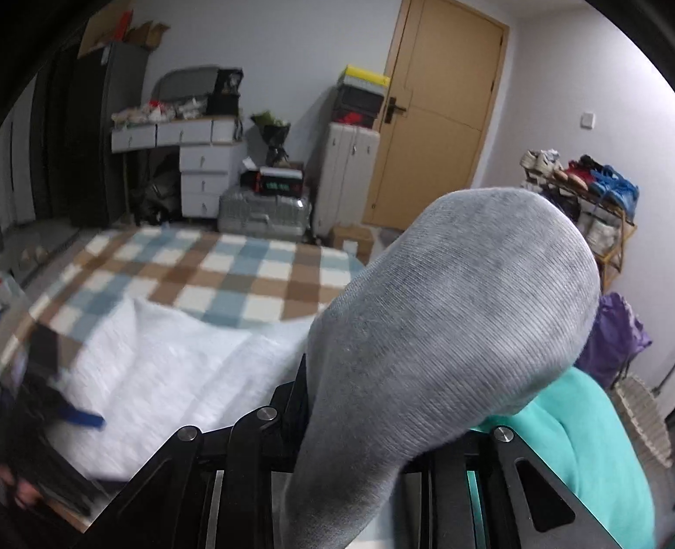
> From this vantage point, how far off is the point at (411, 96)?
1557 millimeters
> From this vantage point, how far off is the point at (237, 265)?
563 millimeters
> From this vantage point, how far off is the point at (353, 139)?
1288 millimeters
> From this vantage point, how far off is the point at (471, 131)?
1681 millimeters
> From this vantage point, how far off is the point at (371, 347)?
66 millimeters
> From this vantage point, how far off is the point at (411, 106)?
1597 millimeters
